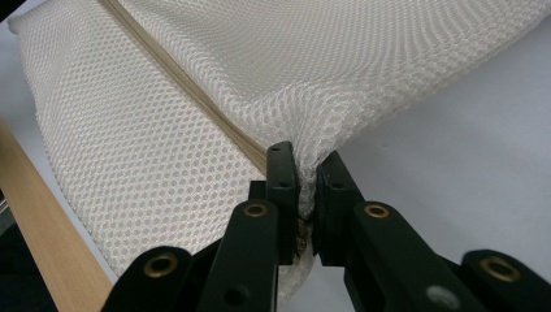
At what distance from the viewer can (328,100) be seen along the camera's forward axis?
0.104 metres

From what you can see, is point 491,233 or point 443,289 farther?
point 491,233

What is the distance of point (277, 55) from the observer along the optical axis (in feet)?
0.627

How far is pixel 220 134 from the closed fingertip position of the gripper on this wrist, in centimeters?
6.3

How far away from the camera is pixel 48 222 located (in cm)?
24.1

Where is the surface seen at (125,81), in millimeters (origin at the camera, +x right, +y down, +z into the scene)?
(-103, -51, 193)

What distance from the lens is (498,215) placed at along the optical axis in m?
0.151

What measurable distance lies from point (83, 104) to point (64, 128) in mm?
20

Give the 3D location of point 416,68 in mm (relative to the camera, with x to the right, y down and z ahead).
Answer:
(60, -37, 120)

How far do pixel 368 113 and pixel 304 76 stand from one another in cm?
8.4

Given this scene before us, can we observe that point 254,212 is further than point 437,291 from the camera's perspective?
Yes

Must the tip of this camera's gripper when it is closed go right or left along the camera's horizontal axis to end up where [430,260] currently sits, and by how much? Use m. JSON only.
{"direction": "right", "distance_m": 0.021}

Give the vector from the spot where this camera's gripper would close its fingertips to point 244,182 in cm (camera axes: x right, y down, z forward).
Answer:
(-2.3, 0.6, 2.5)

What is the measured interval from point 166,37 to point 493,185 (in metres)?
0.221

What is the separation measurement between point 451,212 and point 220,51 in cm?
16.9

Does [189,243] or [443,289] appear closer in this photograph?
[443,289]

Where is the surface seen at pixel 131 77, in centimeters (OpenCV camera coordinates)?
(-9.8, -5.4, 19.3)

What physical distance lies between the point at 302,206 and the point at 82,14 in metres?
0.250

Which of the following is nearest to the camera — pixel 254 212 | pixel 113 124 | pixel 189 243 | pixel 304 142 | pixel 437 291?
pixel 437 291

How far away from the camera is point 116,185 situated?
0.534 feet

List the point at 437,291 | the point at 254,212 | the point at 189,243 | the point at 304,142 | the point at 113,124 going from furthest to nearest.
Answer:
the point at 113,124
the point at 189,243
the point at 304,142
the point at 254,212
the point at 437,291

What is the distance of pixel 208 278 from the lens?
0.051m

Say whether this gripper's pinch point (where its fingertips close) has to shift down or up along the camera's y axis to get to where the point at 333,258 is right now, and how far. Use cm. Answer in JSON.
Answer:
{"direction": "down", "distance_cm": 2.2}

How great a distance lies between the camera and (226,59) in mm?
179

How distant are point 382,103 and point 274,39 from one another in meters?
0.121

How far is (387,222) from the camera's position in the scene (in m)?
0.065

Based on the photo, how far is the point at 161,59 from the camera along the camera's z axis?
19.3cm
